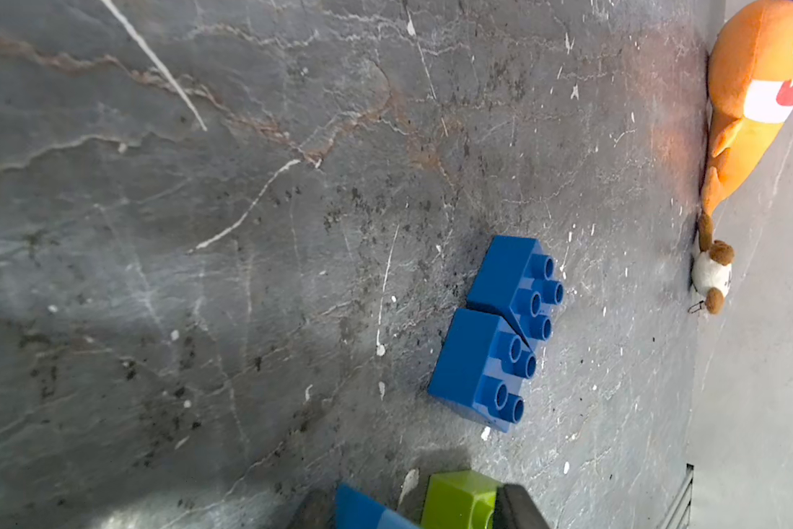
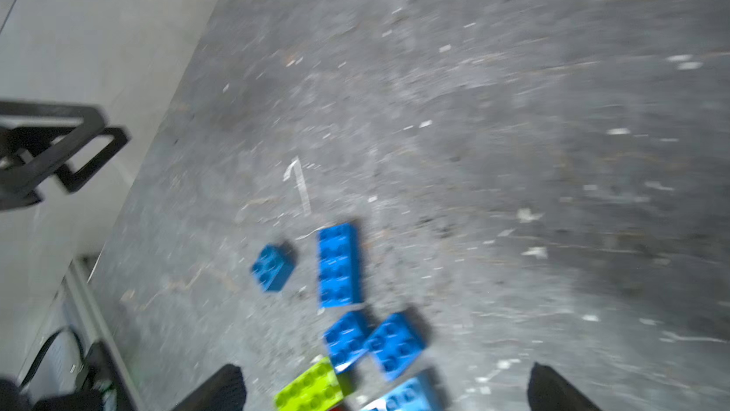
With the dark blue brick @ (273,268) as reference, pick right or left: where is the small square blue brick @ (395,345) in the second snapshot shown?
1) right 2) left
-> 1
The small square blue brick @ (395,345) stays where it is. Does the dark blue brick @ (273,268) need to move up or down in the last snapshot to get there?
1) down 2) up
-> 1
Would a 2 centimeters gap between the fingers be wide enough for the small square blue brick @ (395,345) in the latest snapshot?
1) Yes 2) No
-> 2
